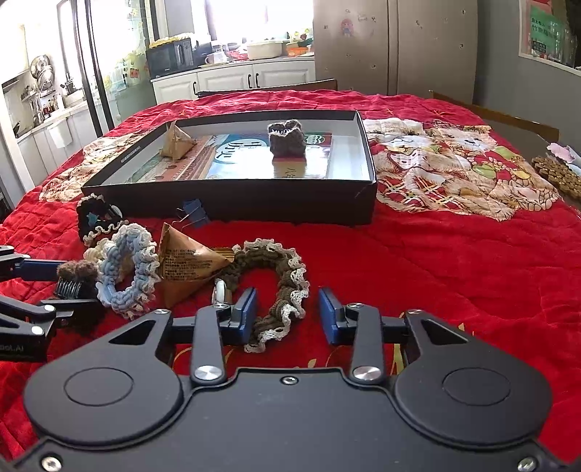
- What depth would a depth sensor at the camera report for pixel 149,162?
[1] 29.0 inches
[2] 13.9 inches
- 2
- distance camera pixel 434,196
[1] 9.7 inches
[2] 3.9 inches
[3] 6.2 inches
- 1
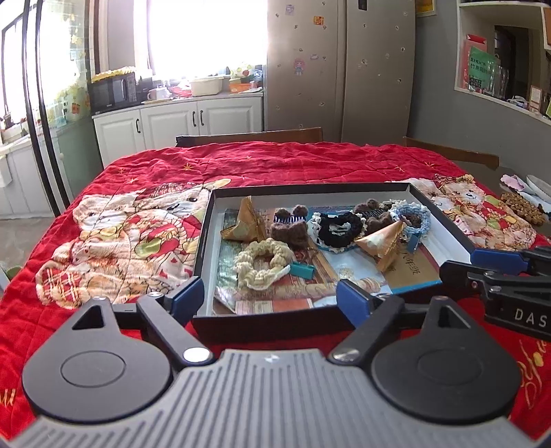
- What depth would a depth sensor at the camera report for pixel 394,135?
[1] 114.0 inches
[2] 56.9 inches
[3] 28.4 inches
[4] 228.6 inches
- 2
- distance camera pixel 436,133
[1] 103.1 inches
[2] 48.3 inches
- 2
